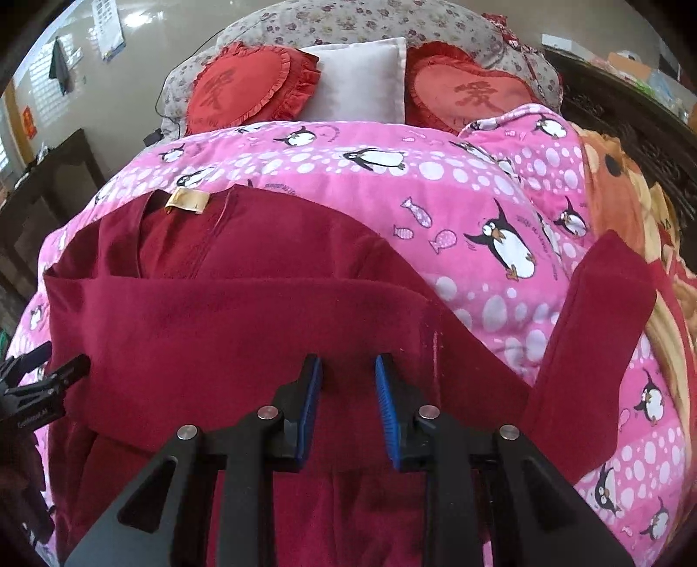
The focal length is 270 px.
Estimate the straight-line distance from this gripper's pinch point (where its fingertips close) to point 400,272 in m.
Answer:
0.05

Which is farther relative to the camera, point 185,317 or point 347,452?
point 185,317

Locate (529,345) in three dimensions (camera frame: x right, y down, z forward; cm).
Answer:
(12.2, 3.5, 15.0)

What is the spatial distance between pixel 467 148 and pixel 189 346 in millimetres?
288

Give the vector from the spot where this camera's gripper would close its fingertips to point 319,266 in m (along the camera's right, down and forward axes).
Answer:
(-0.016, -0.050, 0.002)

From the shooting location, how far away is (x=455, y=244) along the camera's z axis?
0.525 feet

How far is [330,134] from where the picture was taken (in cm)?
24.4

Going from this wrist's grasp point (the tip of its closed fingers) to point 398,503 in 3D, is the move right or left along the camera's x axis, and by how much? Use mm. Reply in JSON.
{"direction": "right", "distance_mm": 21}

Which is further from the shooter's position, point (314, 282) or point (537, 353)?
point (537, 353)

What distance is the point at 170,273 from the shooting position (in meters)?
0.16

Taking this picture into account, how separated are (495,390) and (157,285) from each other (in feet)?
0.66

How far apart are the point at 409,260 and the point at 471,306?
1.84 inches

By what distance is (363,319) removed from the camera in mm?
116

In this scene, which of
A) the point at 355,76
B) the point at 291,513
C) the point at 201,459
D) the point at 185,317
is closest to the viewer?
the point at 201,459

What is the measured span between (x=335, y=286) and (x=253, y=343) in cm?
4.7

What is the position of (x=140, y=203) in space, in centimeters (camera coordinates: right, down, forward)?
(-19.0, -8.1, 17.9)

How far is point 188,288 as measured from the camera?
13.6 cm

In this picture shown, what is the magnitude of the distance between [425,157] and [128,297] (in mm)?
249

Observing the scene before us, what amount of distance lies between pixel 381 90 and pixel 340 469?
2.180 ft

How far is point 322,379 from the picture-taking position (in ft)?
0.36

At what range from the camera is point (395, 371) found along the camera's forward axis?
10.0 cm

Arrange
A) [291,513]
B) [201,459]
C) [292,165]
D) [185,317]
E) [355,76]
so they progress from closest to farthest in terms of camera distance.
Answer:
[201,459] → [291,513] → [185,317] → [292,165] → [355,76]

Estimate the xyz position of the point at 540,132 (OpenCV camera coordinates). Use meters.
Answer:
(0.242, -0.204, 0.229)

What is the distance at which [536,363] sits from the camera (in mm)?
146

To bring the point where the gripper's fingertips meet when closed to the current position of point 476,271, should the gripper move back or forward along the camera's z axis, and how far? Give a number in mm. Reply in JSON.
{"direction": "forward", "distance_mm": 23}

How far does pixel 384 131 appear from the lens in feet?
0.80
